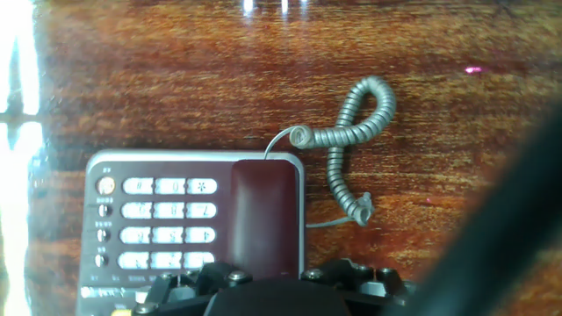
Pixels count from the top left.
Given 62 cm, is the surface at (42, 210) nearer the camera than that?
yes
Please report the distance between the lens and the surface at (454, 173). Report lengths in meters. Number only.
0.340
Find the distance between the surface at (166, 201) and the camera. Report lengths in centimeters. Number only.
29.5
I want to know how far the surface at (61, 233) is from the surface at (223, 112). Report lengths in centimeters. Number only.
16.5
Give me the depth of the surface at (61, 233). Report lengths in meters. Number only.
0.326
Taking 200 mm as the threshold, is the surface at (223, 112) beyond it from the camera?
yes
